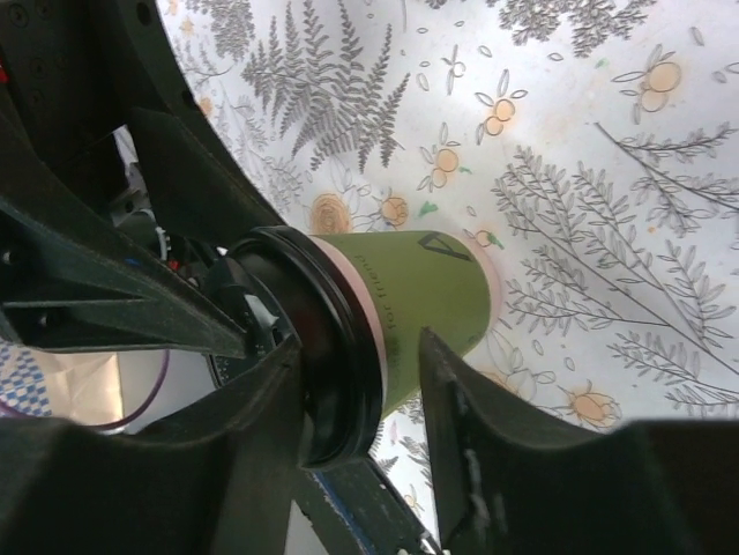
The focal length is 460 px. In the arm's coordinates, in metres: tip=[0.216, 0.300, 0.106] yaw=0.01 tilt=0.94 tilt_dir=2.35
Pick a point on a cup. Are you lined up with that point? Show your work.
Cup: pixel (427, 289)
Going straight down, the gripper lands at: (433, 314)
Gap right in the picture ≈ -0.001 m
Gap up in the picture ≈ 0.011 m
Picture right, in the arm's axes = (cos(yaw), sin(yaw)) = (cos(0.01), sin(0.01)) = (1.000, 0.010)
Picture up, in the arm's axes = (-sin(yaw), cos(yaw)) = (-0.010, 1.000)
Move = gap right * picture right + gap up * picture up = -0.001 * (1.000, 0.010) + 0.011 * (-0.010, 1.000) = (-0.001, 0.011) m
Target = tip + move = (0.216, 0.300) + (-0.001, 0.011) = (0.215, 0.311) m
Distance to move = sqrt((-0.001)^2 + 0.011^2) = 0.011 m
Lined up (within 0.02 m)? 0.011 < 0.02, so yes
